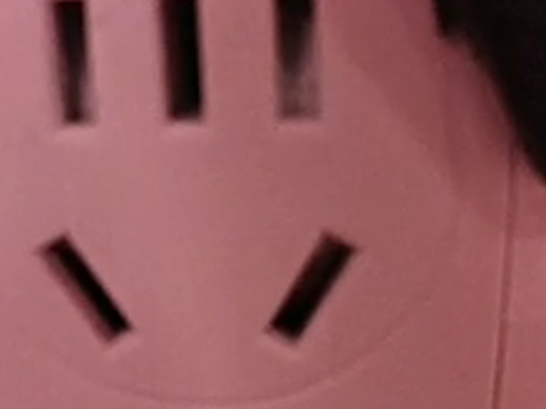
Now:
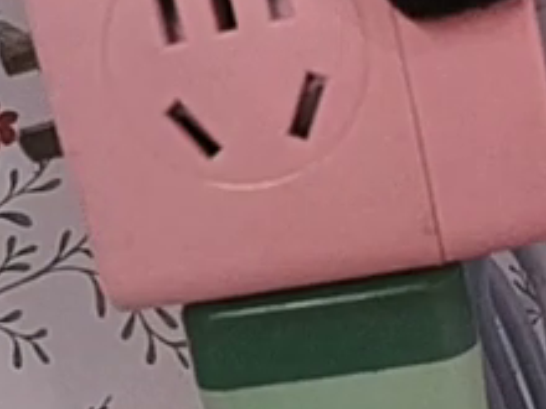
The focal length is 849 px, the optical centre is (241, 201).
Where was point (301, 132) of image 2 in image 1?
moved
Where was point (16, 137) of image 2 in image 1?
out of view
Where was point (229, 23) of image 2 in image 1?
moved
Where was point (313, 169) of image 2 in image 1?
moved
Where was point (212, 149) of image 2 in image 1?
moved
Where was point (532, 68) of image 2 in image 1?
moved
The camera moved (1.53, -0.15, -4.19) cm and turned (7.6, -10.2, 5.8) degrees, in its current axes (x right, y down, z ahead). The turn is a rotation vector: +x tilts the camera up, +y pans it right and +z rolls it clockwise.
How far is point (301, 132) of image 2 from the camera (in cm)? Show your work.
In image 1: it moved, so can't triangulate
Depth ~ 9.5 cm
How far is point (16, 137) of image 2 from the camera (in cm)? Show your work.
In image 1: out of view, so can't triangulate
Depth ~ 28.4 cm
